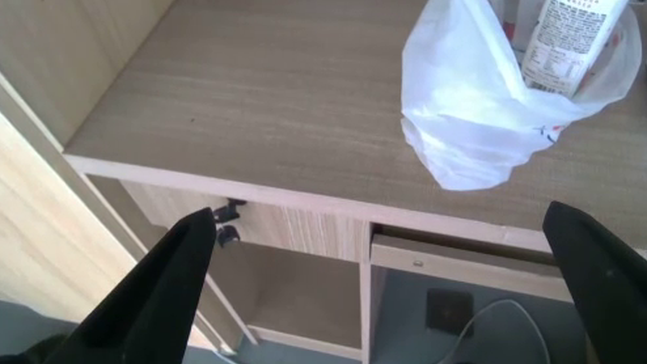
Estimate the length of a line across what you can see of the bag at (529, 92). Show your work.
Physical size ≈ 17.5 cm
Edge pixels: (402, 92), (626, 92)
Size in the image = 626 - 402 = 224 px
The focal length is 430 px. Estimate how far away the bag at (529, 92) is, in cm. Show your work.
Depth = focal length · physical size / size in the image = 430 · 17.5 / 224 = 33.6 cm
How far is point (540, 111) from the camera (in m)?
0.300
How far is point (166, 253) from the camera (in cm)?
10.5
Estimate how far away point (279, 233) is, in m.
0.487
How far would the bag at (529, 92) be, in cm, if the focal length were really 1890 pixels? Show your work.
Depth = focal length · physical size / size in the image = 1890 · 17.5 / 224 = 147.7 cm
